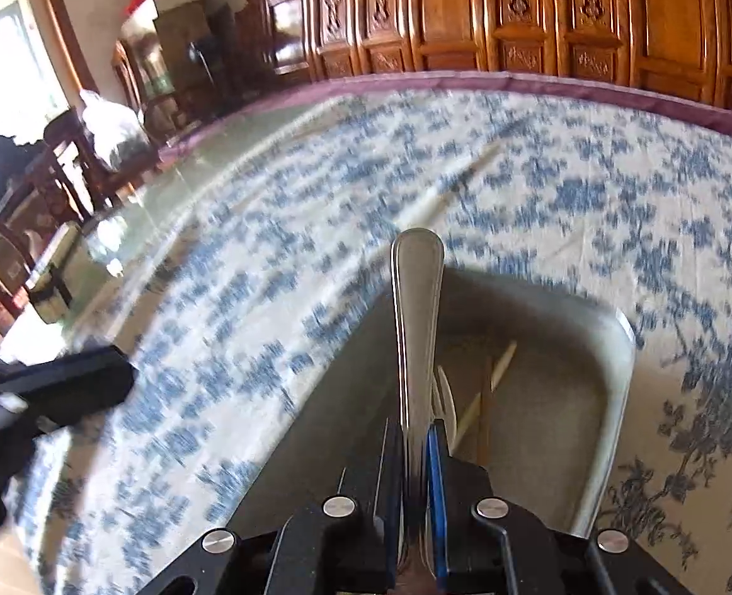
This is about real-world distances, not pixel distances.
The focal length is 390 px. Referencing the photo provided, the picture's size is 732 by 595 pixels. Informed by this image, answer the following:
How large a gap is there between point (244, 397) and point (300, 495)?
0.312ft

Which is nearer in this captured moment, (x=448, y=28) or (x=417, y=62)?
(x=448, y=28)

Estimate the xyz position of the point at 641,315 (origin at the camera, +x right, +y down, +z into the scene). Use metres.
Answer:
(0.170, 0.007, 0.197)

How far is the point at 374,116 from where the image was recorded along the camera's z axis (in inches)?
21.49

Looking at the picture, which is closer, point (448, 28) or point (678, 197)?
point (678, 197)

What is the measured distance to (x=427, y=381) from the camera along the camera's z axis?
5.08 inches

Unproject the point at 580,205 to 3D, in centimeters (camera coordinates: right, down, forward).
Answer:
(17.7, -8.2, 28.5)

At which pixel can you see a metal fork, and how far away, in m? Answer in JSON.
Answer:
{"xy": [417, 302], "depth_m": 0.134}

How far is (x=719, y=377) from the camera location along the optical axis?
151 millimetres

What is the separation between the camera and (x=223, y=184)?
1.686 feet

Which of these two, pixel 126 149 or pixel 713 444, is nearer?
pixel 713 444

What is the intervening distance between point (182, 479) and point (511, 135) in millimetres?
458

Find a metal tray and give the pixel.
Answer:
(612, 391)

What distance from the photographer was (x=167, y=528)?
0.182 m

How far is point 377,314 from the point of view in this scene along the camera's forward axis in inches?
7.37

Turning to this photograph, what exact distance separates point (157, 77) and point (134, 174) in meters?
0.488

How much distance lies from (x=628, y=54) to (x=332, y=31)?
105.5 cm

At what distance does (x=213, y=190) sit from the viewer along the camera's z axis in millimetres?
508

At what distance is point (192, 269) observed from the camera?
0.371 meters
